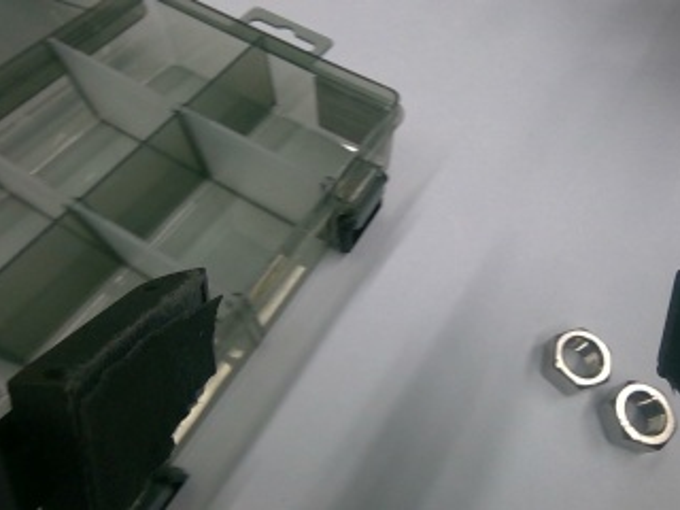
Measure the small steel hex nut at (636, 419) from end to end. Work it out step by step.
Real size ≈ 2.3 cm
Edges: (614, 442), (662, 394)
Size in the image = √((662 - 614)² + (442 - 394)²) = 68 px
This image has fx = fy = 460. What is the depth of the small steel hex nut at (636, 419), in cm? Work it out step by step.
Depth = focal length · real size / size in the image = 460 · 2.3 / 68 = 15.6 cm
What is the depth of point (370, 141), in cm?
16.5
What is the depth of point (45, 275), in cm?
14.5
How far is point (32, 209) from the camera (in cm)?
18.5
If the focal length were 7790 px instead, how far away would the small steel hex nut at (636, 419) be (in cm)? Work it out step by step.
Depth = focal length · real size / size in the image = 7790 · 2.3 / 68 = 263.5 cm
